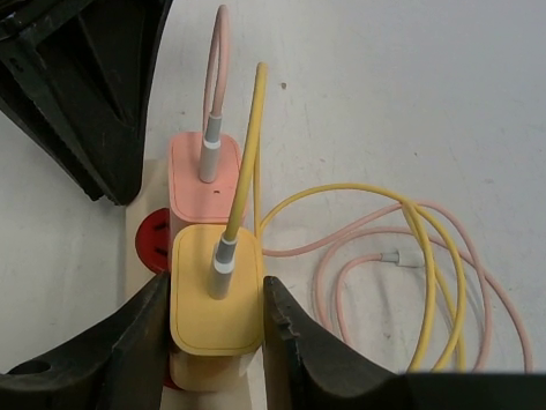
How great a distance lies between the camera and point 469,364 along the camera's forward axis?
0.221m

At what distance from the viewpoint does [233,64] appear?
31.3 cm

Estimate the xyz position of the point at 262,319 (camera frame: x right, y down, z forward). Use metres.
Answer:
(-0.003, 0.034, 0.131)

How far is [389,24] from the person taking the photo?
388 millimetres

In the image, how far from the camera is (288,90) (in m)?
0.310

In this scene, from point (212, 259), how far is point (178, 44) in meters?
0.224

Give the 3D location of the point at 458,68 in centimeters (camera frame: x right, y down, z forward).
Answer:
(14.4, -10.6, 37.3)

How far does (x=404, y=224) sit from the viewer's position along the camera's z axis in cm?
26.4

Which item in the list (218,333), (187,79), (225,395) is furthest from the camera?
(187,79)

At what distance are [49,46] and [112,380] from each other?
121 millimetres

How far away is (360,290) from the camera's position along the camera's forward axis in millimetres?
230

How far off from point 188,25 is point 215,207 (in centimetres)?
22.3

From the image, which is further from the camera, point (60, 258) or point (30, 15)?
point (60, 258)

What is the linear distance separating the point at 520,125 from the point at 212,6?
243 mm

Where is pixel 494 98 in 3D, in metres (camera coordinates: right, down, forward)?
(0.166, -0.079, 0.360)

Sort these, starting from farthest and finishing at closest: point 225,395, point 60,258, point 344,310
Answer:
point 344,310 → point 60,258 → point 225,395

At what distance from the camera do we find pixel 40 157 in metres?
0.230

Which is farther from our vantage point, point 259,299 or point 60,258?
point 60,258

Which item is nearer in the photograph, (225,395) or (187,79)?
(225,395)

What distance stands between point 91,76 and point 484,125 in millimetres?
276

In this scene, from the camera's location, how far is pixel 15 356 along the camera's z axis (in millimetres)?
171

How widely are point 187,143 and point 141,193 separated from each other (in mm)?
52

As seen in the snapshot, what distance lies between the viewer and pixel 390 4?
16.08 inches
